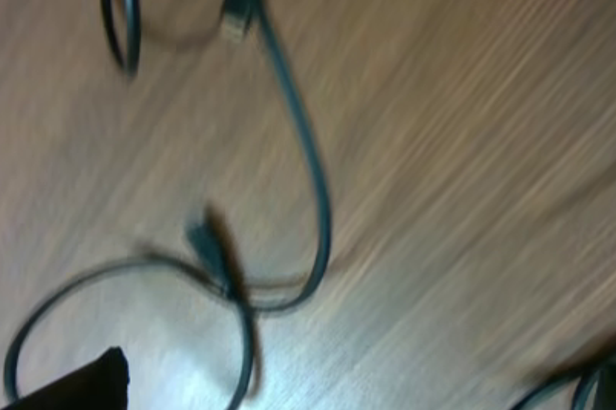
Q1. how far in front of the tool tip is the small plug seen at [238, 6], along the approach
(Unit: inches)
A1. 7.9 inches

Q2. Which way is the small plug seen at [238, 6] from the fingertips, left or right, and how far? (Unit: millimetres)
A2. 67 millimetres left

